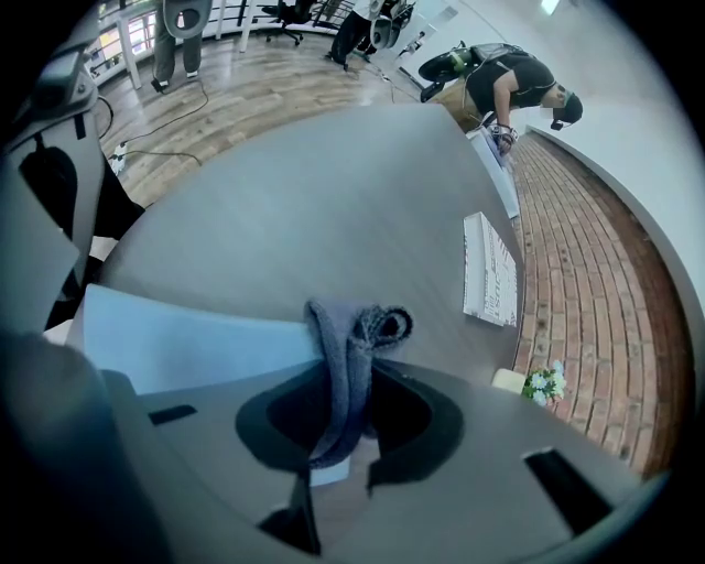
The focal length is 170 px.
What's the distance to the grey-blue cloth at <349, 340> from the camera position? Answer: about 3.9 in
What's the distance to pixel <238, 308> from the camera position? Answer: about 3.8 in
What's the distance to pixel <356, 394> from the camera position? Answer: about 3.3 in
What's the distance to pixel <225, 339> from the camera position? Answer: about 3.4 in
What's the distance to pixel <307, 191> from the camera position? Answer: about 5.1 in
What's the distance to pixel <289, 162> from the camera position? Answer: about 4.9 in
